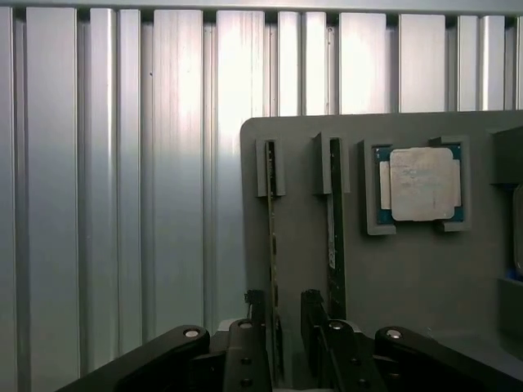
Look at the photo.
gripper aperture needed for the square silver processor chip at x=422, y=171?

It measures about 3.9 cm.

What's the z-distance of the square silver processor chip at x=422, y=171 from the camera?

Somewhere near 18.8 cm.

